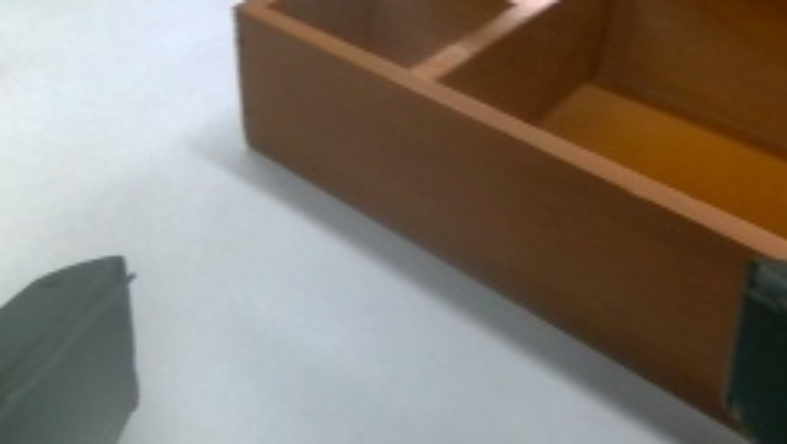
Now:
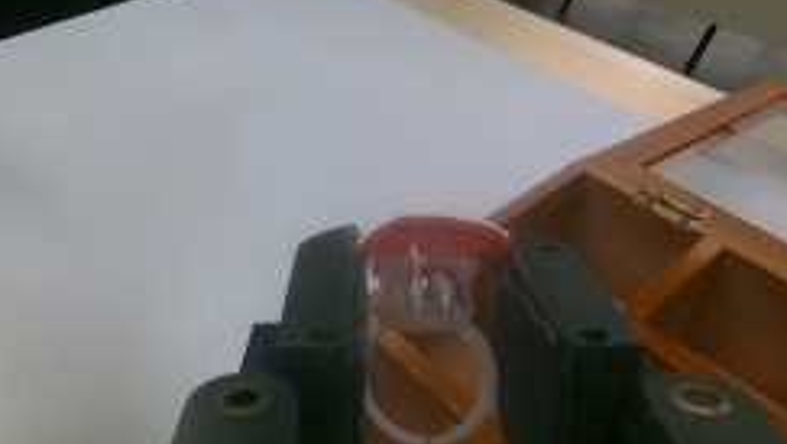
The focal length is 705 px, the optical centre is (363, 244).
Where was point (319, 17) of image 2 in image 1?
out of view
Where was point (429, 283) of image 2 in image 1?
moved
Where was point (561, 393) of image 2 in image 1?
on the gripper
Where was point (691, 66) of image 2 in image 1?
out of view
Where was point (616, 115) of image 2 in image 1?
out of view
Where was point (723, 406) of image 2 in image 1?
on the gripper
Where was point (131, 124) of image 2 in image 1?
out of view
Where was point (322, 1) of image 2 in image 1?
out of view
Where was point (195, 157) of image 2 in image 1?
out of view
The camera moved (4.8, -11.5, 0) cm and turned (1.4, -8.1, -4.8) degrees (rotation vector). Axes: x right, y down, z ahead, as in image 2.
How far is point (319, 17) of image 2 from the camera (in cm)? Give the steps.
In image 1: out of view, so can't triangulate
Depth ≈ 51.4 cm
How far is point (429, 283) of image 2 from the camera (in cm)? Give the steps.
In image 1: it moved, so can't triangulate
Depth ≈ 8.3 cm
